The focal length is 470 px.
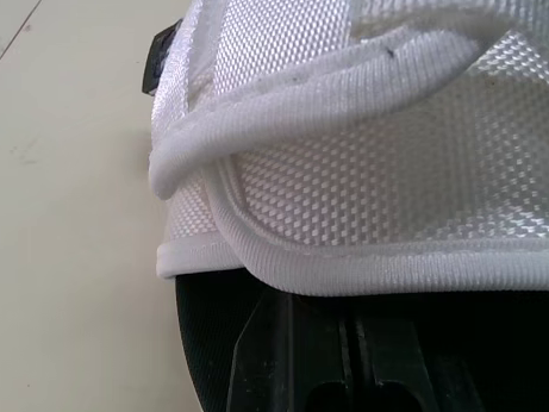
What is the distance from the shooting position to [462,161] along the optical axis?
6.5 cm

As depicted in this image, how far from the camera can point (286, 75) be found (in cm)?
6.5

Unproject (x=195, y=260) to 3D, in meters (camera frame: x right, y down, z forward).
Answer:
(-0.013, 0.009, 0.080)

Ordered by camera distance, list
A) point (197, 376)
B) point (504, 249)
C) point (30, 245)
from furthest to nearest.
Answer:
point (30, 245)
point (197, 376)
point (504, 249)

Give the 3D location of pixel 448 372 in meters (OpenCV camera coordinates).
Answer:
(0.023, 0.022, 0.061)

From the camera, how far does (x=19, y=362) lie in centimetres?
12.3

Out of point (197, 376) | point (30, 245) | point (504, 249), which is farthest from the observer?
point (30, 245)

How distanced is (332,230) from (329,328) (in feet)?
0.043

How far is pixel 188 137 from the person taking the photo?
0.070m

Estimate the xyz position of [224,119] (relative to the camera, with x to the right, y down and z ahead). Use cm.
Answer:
(-0.7, -1.2, 6.7)

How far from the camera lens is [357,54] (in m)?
0.061

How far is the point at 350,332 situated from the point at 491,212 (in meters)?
0.025

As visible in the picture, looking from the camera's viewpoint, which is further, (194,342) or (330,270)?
(194,342)

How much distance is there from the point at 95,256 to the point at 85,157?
0.045 metres

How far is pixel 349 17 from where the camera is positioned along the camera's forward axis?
0.063m

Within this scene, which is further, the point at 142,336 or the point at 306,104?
the point at 142,336

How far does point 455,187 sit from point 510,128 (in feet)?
0.042

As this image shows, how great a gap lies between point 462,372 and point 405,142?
3.2cm

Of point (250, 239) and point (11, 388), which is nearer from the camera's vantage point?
point (250, 239)

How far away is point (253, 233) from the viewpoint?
0.067 metres

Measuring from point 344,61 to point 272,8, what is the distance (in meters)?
0.020

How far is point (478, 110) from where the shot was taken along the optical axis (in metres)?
0.066

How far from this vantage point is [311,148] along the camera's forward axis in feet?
0.214
